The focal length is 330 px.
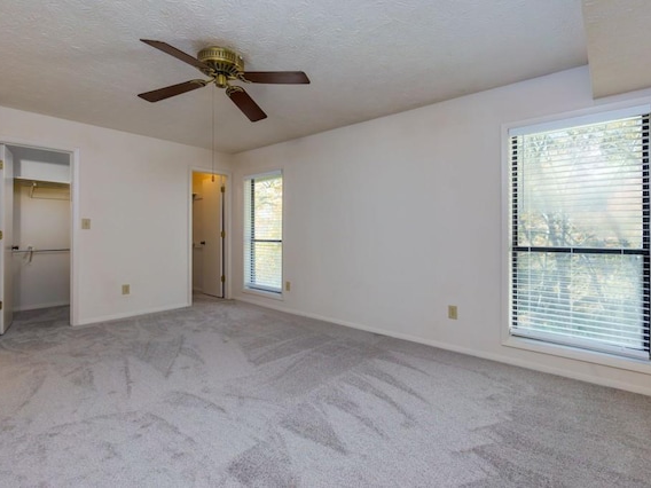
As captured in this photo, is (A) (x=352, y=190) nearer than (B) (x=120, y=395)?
No

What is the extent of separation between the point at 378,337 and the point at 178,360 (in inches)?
75.5

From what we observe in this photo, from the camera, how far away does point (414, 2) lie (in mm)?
1816

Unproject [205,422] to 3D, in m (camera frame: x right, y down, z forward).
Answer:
(-0.68, 1.02, 1.92)

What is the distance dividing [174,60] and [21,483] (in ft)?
8.49

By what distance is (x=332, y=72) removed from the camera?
2.61 m

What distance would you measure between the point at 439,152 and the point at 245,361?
8.51ft

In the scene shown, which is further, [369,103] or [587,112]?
[369,103]

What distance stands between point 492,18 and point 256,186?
3.93 m

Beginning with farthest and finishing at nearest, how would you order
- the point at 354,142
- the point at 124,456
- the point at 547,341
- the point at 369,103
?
1. the point at 354,142
2. the point at 369,103
3. the point at 547,341
4. the point at 124,456

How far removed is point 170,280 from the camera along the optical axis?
477 centimetres

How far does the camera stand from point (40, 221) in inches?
200

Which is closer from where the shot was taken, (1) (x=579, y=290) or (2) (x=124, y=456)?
(2) (x=124, y=456)

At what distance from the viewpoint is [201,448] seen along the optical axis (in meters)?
1.69

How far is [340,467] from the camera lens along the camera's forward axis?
1547 mm

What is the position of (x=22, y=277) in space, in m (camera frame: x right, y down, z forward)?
(-4.36, 0.49, 4.88)

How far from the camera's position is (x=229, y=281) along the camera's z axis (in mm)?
5539

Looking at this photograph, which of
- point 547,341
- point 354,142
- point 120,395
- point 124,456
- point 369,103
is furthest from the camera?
point 354,142

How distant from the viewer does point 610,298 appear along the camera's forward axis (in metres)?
2.40

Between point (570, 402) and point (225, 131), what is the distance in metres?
4.25

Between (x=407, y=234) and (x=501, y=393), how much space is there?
165 centimetres

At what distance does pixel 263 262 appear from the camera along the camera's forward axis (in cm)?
513

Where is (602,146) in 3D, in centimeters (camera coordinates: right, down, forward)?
(205, -72, 241)
